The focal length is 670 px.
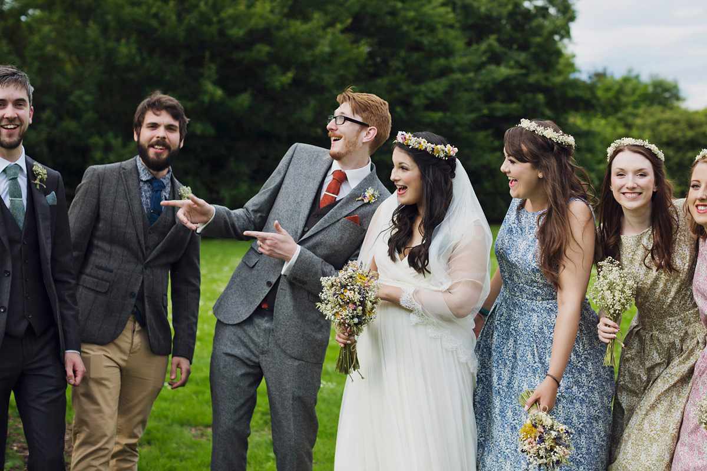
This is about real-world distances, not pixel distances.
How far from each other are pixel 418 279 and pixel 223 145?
25.5m

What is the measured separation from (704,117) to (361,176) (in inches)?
2230

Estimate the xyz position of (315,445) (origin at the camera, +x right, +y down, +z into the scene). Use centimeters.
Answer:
(-37, 203, 647)

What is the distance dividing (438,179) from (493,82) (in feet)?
104

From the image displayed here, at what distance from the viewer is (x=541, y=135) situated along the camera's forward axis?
4.05m

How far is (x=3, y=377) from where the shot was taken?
12.4 ft

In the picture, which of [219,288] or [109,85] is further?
[109,85]

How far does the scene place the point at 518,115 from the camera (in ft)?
118

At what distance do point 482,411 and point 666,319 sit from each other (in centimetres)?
123

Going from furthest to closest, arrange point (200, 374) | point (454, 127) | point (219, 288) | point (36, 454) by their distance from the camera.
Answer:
point (454, 127)
point (219, 288)
point (200, 374)
point (36, 454)

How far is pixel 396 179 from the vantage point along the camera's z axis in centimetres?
420

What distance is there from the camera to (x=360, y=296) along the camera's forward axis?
387cm

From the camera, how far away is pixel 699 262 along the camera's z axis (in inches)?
149

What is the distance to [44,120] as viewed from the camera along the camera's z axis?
24.9 m

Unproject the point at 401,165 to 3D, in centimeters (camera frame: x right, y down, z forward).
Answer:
(30, -45, 423)

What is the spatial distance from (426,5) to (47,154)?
1903 centimetres

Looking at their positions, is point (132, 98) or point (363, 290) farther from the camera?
point (132, 98)

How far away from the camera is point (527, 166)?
4.05 m

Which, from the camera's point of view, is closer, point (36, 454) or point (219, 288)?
point (36, 454)

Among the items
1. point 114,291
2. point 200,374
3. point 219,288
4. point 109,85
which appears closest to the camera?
point 114,291

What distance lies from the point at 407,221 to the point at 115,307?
2.08 metres

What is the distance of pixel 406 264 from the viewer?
13.6 ft

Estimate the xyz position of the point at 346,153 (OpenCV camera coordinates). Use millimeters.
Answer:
(-52, -577, 4695)
